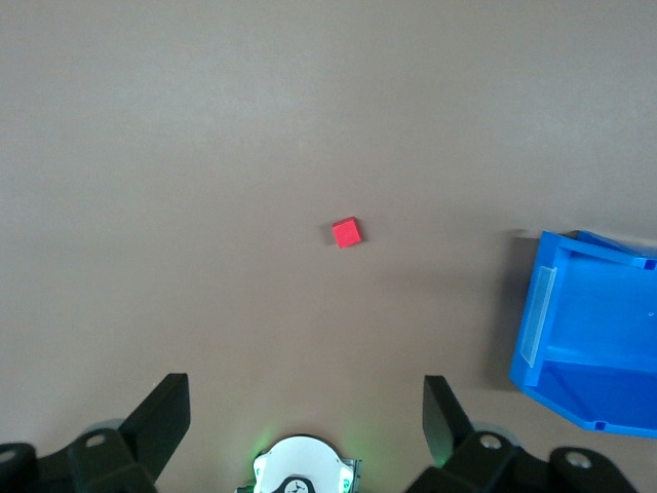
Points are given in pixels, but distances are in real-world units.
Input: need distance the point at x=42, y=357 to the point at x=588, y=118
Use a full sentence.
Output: distance from the point at x=42, y=357 to the point at x=588, y=118 is roughly 100.1 centimeters
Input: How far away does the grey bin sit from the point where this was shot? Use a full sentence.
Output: This photo doesn't show any grey bin.
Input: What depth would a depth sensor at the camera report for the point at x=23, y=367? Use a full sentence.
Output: The distance from the camera to the point at x=23, y=367 is 74.5 centimeters.
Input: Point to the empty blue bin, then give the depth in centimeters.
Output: x=534, y=328, 58.5 centimeters
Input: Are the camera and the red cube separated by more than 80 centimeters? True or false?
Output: False.
